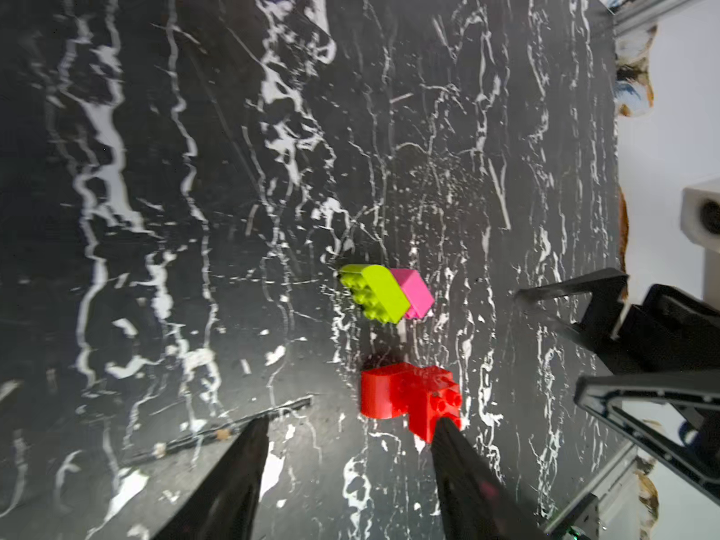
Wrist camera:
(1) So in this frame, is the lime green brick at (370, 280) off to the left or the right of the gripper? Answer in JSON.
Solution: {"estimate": "right"}
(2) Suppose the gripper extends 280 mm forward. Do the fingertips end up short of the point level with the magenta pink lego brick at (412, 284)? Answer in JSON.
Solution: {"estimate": false}
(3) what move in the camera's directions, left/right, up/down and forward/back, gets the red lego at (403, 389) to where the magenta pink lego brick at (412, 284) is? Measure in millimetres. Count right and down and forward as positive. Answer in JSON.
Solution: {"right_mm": 6, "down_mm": -76, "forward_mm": -4}
